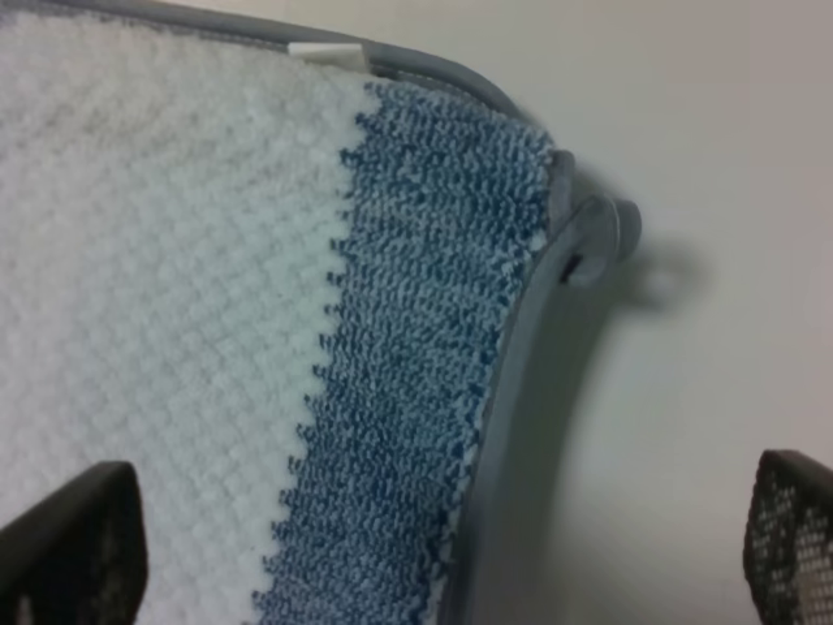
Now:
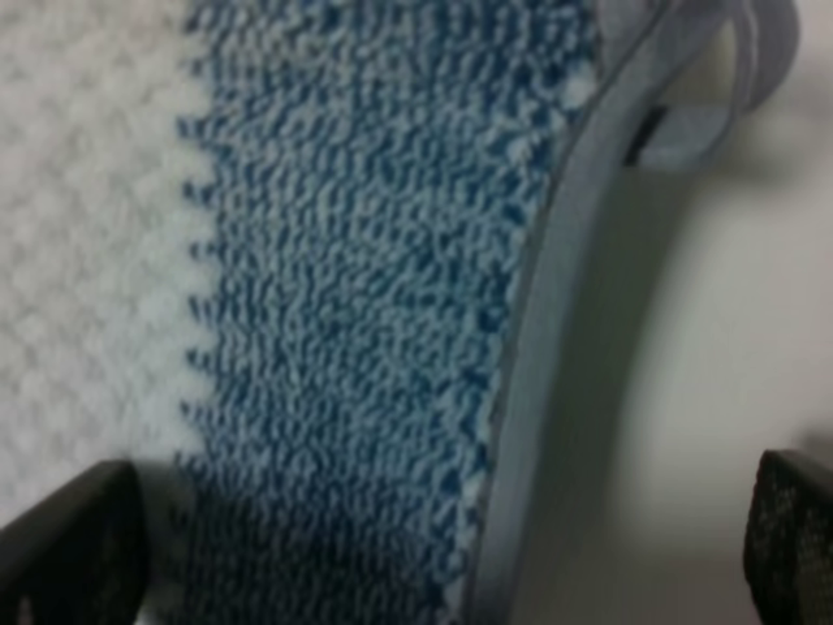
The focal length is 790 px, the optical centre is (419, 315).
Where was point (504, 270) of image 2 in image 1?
[496, 330]
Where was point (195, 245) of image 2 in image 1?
[328, 306]
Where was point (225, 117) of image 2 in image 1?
[356, 241]
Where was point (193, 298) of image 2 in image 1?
[322, 336]
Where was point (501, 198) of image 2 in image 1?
[497, 292]
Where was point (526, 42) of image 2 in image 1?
[513, 218]
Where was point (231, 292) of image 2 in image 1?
[343, 334]
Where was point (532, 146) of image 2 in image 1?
[514, 266]
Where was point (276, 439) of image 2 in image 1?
[358, 421]
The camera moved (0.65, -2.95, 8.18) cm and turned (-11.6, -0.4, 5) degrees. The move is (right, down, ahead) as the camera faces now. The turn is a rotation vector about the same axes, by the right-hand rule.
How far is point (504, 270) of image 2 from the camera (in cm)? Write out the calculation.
Same point in image 1: (496, 330)
Lens distortion: small
With the camera's turn undone = (496, 330) rotated by (11.6, 0.4, -5) degrees = (497, 161)
Shift in y = 161 - 270 = -109 px
Pixels from centre = 161 - 315 = -154 px
Depth = (focal length × move down - pixels from centre × move ahead) / shift = (790 × (-2.95) - (-154) × 8.18) / (-109) = (-2330.5 - (-1259.72)) / (-109) = -1070.78 / (-109) = 9.8 cm
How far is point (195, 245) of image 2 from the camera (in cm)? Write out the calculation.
Same point in image 1: (328, 306)
Lens distortion: small
With the camera's turn undone = (328, 306) rotated by (11.6, 0.4, -5) degrees = (324, 152)
Shift in x = 324 - 195 = 129 px
Pixels from centre = 324 - 419 = -95 px
Depth = (focal length × move right - pixels from centre × move ahead) / shift = (790 × 0.65 - (-95) × 8.18) / 129 = (513.5 - (-777.1)) / 129 = 1290.6 / 129 = 10.0 cm
